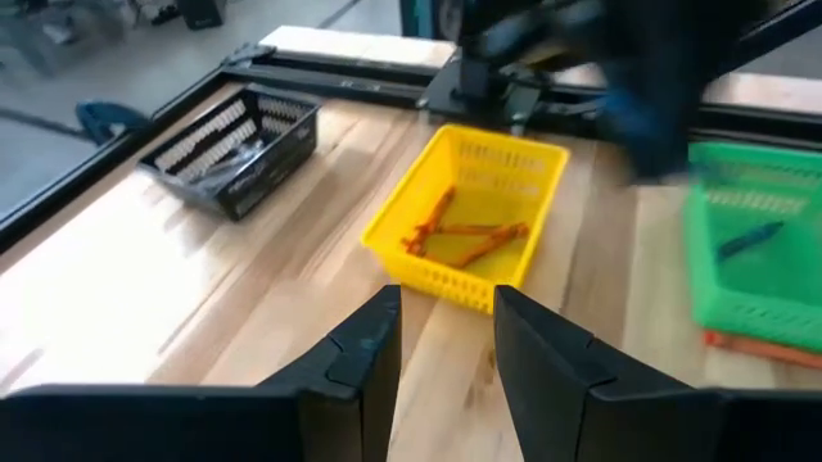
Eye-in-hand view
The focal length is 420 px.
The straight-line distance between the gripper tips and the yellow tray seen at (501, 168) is 0.279 m.
